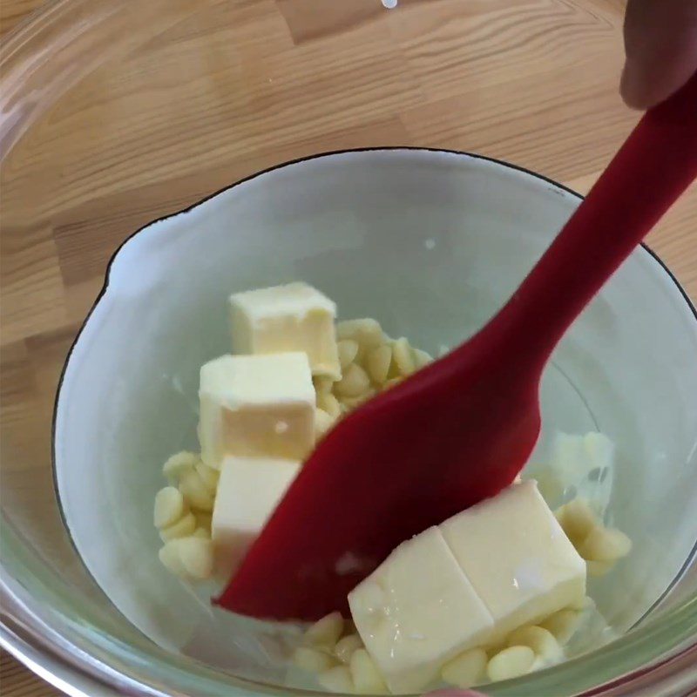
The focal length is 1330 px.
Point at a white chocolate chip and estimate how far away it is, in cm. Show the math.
Location: (536, 641)
Endpoints: (511, 632), (561, 652)
Size in pixels = √((561 - 511)² + (652 - 632)²) = 54 px
Physical size ≈ 1.2 cm
Depth = focal length · physical size / size in pixels = 1330 · 1.2 / 54 = 29.6 cm
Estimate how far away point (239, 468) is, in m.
0.334
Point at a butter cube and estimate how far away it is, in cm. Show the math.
Location: (418, 612)
Endpoints: (401, 693), (436, 529)
Size in pixels = √((436 - 401)² + (693 - 529)²) = 168 px
Physical size ≈ 3.7 cm
Depth = focal length · physical size / size in pixels = 1330 · 3.7 / 168 = 29.3 cm
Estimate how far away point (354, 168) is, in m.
0.364
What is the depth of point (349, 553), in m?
0.314
